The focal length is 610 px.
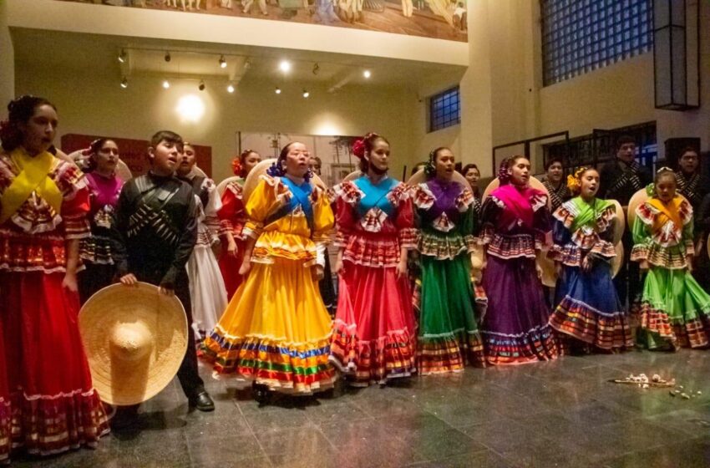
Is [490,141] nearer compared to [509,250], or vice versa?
[509,250]

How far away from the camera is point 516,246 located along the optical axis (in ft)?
15.7

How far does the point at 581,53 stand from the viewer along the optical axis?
33.2 feet

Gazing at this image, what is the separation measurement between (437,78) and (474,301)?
822cm

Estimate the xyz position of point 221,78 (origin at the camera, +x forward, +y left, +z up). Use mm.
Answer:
(11969, 2630, 3075)

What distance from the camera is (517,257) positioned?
479 centimetres

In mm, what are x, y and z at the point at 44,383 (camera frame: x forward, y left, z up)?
(2918, 1493, -718)

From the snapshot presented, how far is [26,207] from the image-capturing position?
2.88m

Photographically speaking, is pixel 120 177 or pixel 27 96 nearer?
pixel 27 96

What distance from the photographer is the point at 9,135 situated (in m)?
2.93

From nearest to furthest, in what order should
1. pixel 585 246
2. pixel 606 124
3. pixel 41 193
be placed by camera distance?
pixel 41 193 < pixel 585 246 < pixel 606 124

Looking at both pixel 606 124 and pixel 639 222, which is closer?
pixel 639 222

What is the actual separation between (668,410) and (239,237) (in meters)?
3.76

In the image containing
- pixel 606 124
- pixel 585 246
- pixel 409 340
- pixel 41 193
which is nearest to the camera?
pixel 41 193

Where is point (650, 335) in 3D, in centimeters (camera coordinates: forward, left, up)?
(519, -253, -87)

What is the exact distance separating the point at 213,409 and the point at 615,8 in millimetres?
8875

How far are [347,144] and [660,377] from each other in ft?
30.6

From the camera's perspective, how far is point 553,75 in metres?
10.8

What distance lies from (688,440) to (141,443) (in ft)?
9.19

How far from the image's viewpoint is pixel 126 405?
10.8ft

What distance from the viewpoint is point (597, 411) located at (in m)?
3.55

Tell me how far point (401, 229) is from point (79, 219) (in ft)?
6.92

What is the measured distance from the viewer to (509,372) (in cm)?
448
